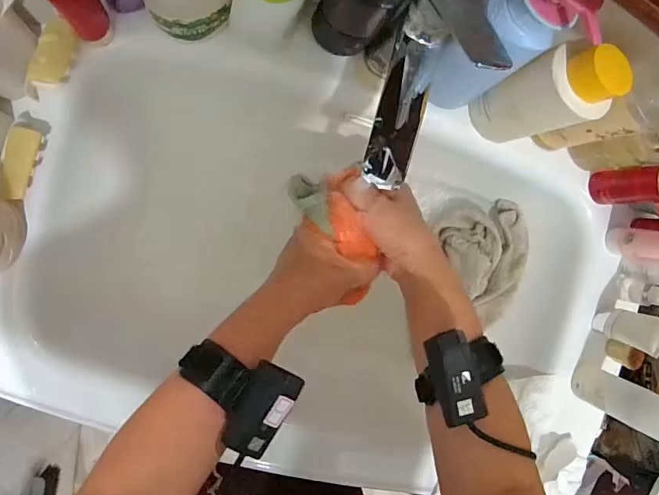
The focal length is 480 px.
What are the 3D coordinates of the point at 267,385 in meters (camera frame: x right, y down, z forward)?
(-0.044, 0.097, 0.327)

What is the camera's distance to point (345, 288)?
0.424 m

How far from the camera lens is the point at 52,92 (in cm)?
39.5

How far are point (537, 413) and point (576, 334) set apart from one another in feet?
0.351

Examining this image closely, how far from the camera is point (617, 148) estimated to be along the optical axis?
427 millimetres

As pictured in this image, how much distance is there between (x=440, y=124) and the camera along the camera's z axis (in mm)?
518

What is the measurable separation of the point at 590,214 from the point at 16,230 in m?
0.615

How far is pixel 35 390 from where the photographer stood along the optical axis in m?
0.431

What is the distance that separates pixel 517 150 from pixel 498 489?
0.362 metres

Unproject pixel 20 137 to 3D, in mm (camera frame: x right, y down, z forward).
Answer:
(-277, -108, 363)

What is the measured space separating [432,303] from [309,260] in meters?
0.110

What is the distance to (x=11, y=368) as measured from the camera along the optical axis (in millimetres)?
413

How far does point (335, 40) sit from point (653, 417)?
47.6 centimetres

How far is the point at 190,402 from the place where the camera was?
1.073 feet

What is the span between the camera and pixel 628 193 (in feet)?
1.470

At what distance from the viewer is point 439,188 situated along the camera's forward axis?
0.611m

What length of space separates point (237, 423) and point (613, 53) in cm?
39.5

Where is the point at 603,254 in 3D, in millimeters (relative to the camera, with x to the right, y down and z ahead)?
(333, 1, 515)
